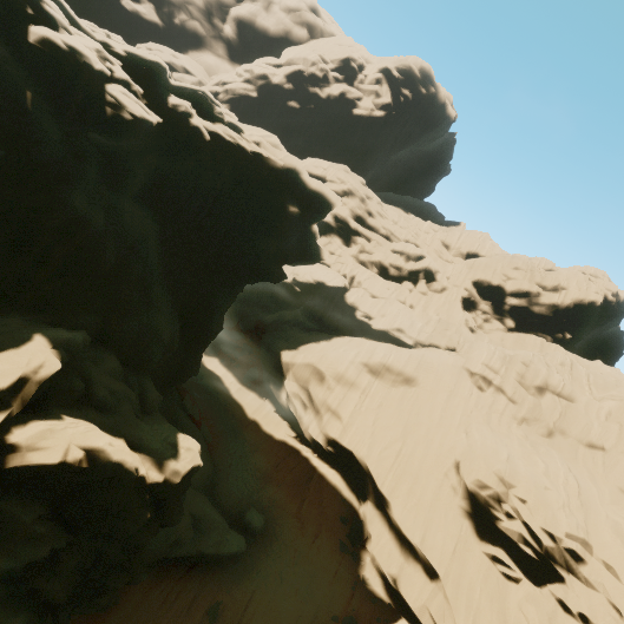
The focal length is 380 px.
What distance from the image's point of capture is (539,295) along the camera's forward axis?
41.6 metres

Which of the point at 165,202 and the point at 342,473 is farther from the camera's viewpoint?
the point at 342,473

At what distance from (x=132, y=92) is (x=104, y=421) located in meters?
12.9

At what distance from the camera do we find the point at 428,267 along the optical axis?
1667 inches

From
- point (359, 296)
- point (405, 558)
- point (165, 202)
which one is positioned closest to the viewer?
point (165, 202)

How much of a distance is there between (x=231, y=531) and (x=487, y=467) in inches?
567

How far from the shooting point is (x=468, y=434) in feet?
80.9

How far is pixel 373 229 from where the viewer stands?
47854 millimetres

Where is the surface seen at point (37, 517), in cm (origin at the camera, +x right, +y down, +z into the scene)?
(-693, 519, 936)

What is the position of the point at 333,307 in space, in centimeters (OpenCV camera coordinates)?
(230, -47, 4079)

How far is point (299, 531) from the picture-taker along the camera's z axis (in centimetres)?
2319

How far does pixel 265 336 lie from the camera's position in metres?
38.5

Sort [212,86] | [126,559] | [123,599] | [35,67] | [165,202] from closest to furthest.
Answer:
[126,559] < [35,67] < [123,599] < [165,202] < [212,86]

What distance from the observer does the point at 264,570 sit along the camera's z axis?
20.0m

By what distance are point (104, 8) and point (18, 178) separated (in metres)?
71.1

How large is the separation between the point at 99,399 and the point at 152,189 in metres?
11.1

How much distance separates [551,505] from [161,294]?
2242 cm

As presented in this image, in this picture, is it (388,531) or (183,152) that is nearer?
(183,152)

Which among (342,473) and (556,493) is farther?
(342,473)

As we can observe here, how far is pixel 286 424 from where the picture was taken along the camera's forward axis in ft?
106

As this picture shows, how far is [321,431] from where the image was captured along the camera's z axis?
2931 cm

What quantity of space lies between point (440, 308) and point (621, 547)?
24.5m

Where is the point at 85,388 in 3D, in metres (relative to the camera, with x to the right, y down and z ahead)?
(-7.18, 2.44, 11.87)
